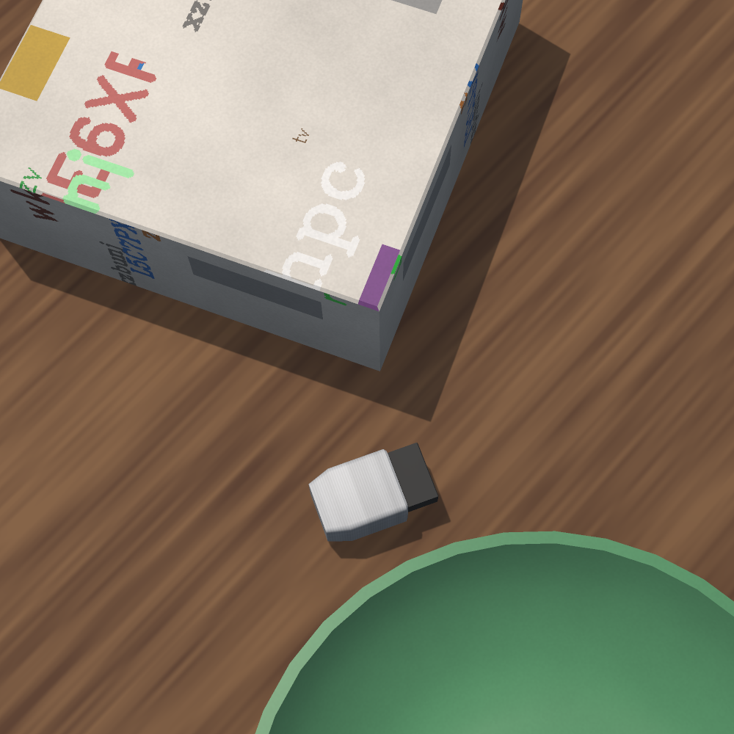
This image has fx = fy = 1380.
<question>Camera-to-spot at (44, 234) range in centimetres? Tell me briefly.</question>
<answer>37.8 centimeters, roughly.</answer>
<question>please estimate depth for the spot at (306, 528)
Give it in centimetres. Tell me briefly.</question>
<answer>I'd estimate 36.6 centimeters.</answer>
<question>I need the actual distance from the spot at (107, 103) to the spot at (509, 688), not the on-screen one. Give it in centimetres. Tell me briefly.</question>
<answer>roughly 18.2 centimeters</answer>
